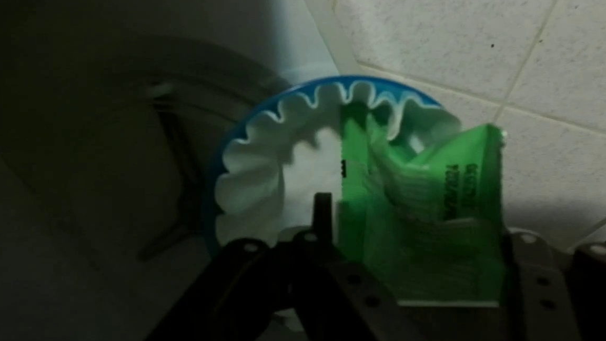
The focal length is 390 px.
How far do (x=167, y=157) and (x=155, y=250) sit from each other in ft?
0.291

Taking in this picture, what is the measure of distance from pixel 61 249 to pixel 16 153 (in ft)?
0.260

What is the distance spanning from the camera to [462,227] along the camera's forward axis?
140 mm

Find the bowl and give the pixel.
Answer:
[319,89]

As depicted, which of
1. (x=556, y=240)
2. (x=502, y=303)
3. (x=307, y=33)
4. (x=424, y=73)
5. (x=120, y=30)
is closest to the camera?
(x=502, y=303)

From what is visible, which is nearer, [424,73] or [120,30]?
[120,30]

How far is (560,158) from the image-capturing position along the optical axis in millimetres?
229

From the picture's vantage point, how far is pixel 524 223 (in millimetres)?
260

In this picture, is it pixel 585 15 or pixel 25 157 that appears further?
pixel 25 157

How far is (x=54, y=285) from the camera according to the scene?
301mm

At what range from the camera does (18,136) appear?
26.3 centimetres

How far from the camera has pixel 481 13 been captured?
0.201 metres

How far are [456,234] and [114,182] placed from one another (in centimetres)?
22.2

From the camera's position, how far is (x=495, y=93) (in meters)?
0.220

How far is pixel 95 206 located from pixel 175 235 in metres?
0.062

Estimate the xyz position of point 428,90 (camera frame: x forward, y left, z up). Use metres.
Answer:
(0.229, -0.076, 0.048)

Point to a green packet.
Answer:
[424, 204]

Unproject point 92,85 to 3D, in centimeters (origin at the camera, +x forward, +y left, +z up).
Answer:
(22.7, 12.1, 4.9)

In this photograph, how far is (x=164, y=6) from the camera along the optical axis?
19.1 centimetres
